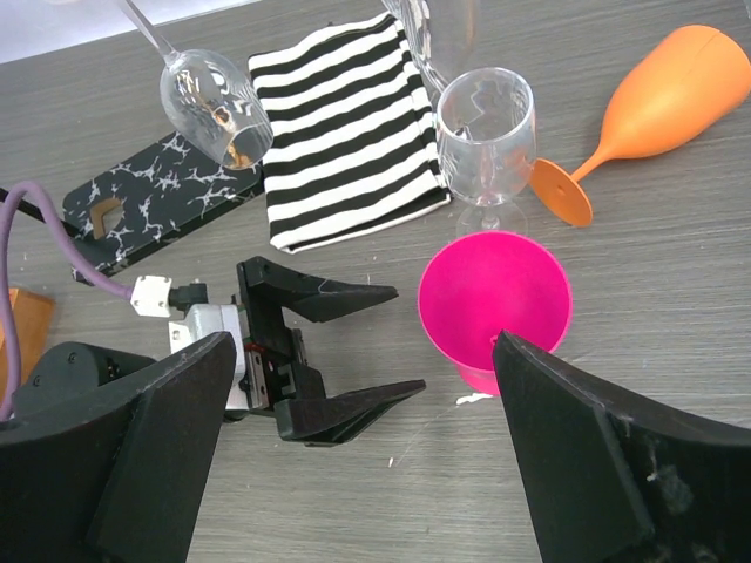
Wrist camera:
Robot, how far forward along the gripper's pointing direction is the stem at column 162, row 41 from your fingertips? 0.248 meters
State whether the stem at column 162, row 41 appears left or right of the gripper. left
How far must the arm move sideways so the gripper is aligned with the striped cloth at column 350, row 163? 0.019 meters to the left
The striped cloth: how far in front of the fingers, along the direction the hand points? 0.345 meters
